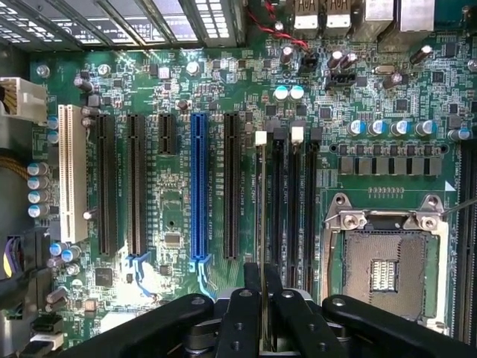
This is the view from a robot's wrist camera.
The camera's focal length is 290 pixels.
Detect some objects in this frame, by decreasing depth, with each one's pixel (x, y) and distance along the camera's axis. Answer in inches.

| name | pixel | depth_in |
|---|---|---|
| green computer motherboard | [370, 129] | 6.9 |
| red wire | [276, 33] | 6.5 |

